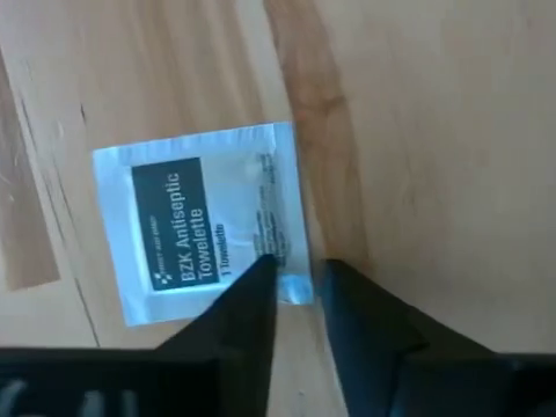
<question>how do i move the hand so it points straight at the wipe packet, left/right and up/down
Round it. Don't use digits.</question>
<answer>three centimetres left / two centimetres up</answer>
